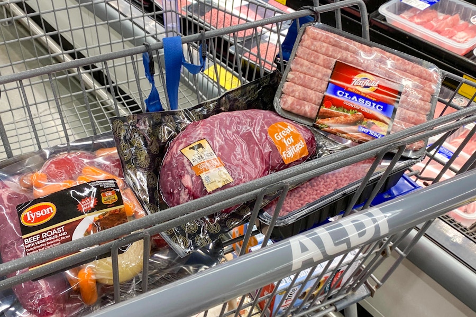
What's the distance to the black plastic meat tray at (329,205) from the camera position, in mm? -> 950 millimetres
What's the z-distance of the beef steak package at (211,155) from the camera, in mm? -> 952 millimetres
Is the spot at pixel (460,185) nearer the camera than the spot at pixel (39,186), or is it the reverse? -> The spot at pixel (460,185)
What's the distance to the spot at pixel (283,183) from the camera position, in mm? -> 751 millimetres
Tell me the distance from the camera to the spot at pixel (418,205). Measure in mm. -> 753 millimetres
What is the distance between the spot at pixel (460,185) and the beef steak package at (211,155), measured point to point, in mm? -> 357 millimetres
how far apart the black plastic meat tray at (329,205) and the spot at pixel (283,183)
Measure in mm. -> 219 millimetres
